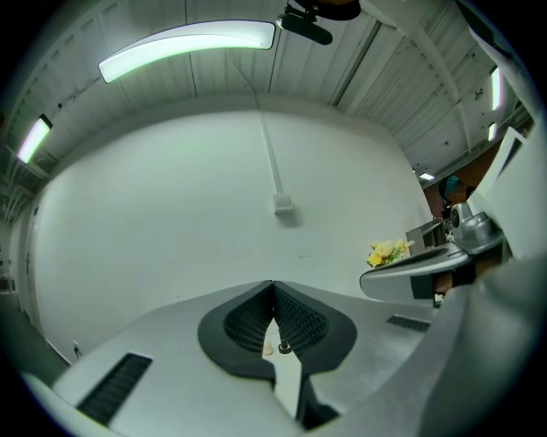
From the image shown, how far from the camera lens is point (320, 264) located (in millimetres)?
573

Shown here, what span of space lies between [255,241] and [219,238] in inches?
6.26

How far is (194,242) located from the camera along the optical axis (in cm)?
51.7

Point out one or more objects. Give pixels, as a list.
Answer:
- beige bottle (267, 348)

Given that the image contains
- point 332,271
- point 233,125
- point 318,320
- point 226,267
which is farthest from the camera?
point 233,125

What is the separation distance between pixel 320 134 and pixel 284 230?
0.841m

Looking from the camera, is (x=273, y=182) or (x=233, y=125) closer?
(x=273, y=182)

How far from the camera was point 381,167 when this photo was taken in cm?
92.2

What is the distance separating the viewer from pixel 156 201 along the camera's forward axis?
53.9 cm

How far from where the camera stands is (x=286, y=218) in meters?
0.618

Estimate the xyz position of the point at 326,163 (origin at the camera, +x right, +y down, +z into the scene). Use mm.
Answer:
(356, -365, 783)

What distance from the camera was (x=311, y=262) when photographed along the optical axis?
57.0 cm

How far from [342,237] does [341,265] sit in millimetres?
147

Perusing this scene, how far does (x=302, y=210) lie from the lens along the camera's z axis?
0.644 m

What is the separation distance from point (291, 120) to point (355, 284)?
1211 millimetres

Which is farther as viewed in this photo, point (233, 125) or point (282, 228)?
point (233, 125)

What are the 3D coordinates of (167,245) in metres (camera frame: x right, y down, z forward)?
(-0.476, 0.124, 0.491)

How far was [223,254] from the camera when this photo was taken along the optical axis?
0.523 meters
